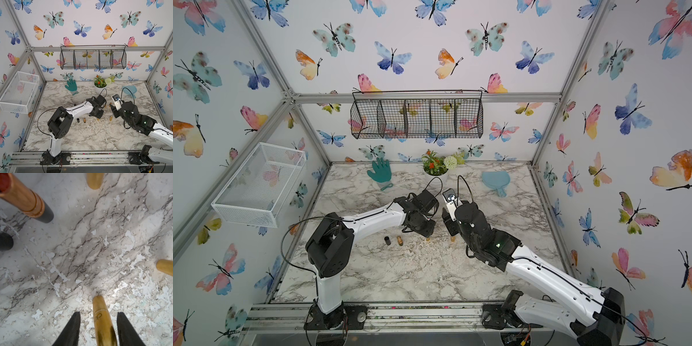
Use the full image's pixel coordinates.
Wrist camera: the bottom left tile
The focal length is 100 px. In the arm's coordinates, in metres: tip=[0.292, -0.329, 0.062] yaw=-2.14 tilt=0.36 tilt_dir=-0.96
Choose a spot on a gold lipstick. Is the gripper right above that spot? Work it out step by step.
Gold lipstick: pixel (102, 322)
Where the gripper would land: (95, 303)
Gap right in the picture ~ 0.004 m
Gap up in the picture ~ -0.005 m
Picture right, in the arm's axes = (cos(yaw), sin(yaw)) = (cos(-2.14), sin(-2.14)) = (-0.539, -0.842)
Picture up, in the arm's axes = (-sin(yaw), cos(yaw)) = (0.842, -0.539)
Move = gap right * picture right + gap up * picture up = 0.004 * (-0.539, -0.842) + (-0.005) * (0.842, -0.539) = (-0.006, -0.001) m
Target = tip + move = (0.292, -0.329) + (-0.006, -0.001) = (0.286, -0.330) m
Distance to move = sqrt((-0.006)**2 + (-0.001)**2) = 0.006 m
Lined up (within 0.02 m)? 0.006 < 0.02, so yes
